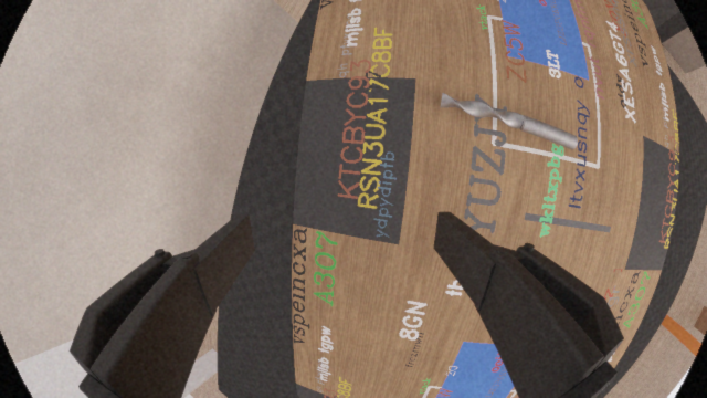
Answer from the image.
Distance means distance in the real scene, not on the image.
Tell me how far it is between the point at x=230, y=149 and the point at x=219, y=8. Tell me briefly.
My estimate is 0.352m.
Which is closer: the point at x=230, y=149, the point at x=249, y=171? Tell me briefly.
Closer: the point at x=249, y=171
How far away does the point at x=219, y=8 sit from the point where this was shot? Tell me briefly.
0.302m or so.
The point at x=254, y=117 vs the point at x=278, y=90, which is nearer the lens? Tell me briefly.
It's the point at x=278, y=90.
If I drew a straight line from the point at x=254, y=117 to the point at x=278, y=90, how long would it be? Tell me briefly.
Around 0.442m.
